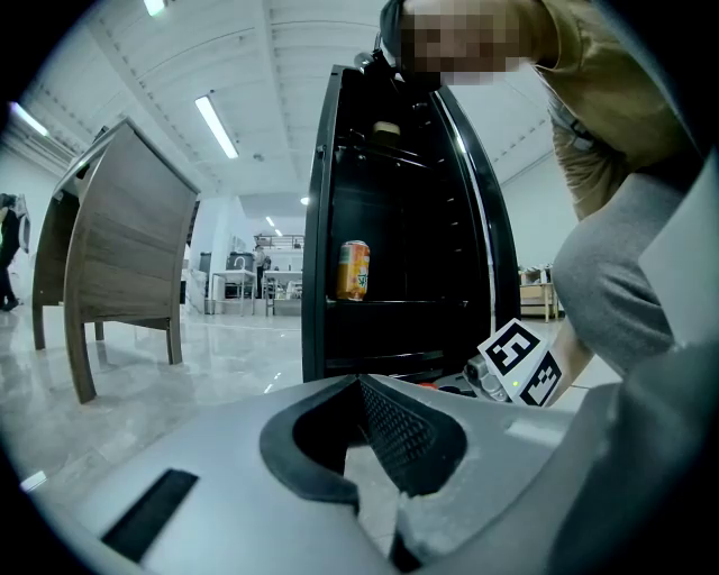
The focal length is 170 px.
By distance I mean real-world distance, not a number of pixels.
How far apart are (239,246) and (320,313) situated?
487.2 cm

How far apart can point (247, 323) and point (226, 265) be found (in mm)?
2195

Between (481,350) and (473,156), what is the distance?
0.472 metres

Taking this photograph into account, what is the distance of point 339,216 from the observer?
528mm

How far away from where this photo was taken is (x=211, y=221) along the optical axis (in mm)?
3269

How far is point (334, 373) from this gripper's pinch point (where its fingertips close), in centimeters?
23.3

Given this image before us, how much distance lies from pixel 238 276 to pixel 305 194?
102.56 inches

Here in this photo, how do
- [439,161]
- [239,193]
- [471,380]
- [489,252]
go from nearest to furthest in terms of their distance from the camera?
[471,380] → [489,252] → [439,161] → [239,193]

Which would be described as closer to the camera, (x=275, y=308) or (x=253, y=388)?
(x=253, y=388)

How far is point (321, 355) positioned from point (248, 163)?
13.657 ft

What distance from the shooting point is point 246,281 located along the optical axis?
10.172 ft

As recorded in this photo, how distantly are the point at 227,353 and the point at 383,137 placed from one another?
1.223 metres

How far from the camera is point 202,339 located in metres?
0.900

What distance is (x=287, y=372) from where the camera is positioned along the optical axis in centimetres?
59.0

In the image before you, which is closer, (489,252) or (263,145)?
(489,252)

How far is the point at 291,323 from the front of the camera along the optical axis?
6.769ft

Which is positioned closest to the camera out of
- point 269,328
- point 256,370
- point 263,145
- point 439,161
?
point 439,161

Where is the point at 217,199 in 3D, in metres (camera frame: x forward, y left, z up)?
(3.278, 3.566, 2.270)

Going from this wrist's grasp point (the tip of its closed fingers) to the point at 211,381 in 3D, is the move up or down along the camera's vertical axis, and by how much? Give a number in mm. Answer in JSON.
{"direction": "down", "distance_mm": 260}

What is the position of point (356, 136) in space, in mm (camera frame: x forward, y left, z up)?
(353, 2, 396)

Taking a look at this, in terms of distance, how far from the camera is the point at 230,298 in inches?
127.02

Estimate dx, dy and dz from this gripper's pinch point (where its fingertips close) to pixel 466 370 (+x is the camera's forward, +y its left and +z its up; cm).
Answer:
(7.5, -13.4, -5.4)

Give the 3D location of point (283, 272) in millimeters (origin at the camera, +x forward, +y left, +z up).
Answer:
(2877, 1319, 284)

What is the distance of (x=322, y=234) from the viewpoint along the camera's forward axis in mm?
248

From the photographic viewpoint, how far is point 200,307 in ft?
8.687

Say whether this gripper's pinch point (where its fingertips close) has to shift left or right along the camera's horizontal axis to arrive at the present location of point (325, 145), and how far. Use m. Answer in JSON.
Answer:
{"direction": "left", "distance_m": 0.069}

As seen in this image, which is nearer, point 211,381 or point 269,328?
point 211,381
